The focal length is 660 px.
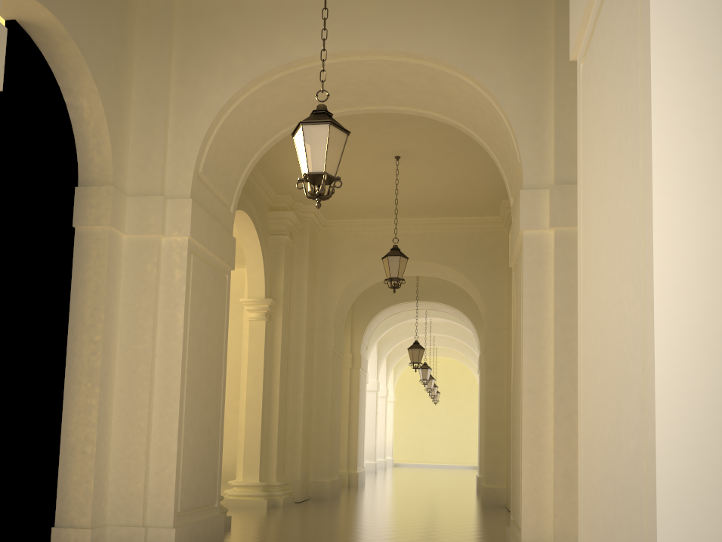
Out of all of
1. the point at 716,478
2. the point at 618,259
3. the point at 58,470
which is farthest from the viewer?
the point at 58,470

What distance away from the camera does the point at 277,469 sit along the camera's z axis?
43.9 feet

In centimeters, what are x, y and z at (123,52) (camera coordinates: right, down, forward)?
(-259, -234, 771)

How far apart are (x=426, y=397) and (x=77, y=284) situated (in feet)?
117

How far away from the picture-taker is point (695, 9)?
2418mm

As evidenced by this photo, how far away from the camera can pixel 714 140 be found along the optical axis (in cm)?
229

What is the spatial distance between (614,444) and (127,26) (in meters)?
7.17

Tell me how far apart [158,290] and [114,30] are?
2.77 m

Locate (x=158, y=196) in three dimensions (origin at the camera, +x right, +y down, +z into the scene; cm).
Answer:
(-221, -79, 746)

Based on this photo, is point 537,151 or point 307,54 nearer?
point 537,151

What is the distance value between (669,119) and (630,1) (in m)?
0.65

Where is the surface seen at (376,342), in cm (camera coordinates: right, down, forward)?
(60, 273, 2546)

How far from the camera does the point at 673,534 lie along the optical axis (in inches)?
78.4

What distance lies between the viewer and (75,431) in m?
6.65

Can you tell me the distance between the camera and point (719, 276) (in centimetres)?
218

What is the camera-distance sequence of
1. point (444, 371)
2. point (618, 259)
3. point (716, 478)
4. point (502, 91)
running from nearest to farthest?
point (716, 478) < point (618, 259) < point (502, 91) < point (444, 371)

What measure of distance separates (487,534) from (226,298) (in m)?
5.35

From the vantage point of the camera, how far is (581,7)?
3645 millimetres

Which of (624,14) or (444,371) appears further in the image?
(444,371)

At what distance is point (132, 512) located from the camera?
6.66 meters

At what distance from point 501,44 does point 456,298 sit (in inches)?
512

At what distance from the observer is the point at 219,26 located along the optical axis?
8022 millimetres

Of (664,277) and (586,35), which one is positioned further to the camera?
(586,35)
